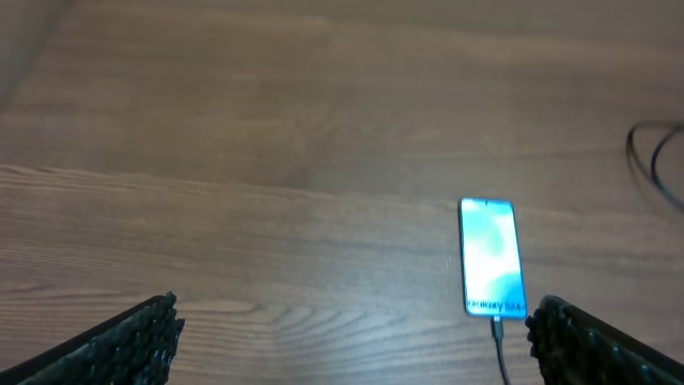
Prompt: What lateral offset do the fingertips have to make up to be aligned with the phone? A rough figure will do. Say it as you would aloud.
Response: twenty centimetres to the right

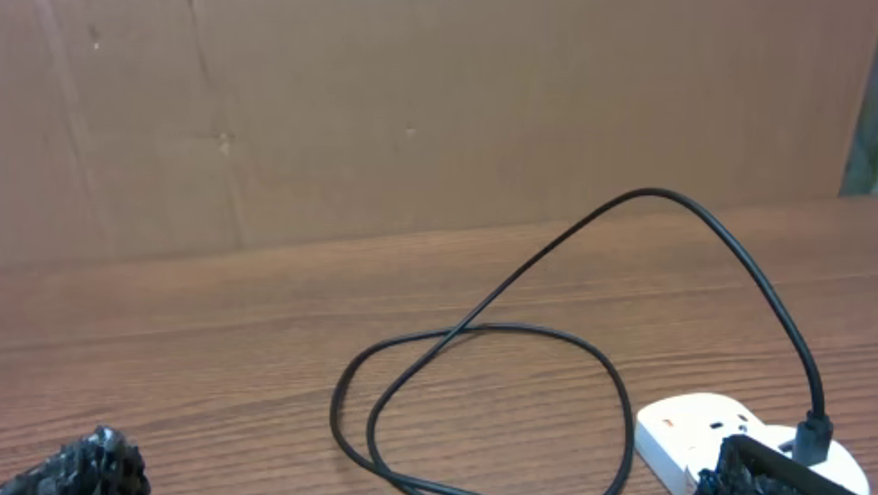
Prompt: What lateral offset do the fingertips have to make up to be aligned with the white plug? A rough figure will do. Say it as you would aloud.
Response: fourteen centimetres to the right

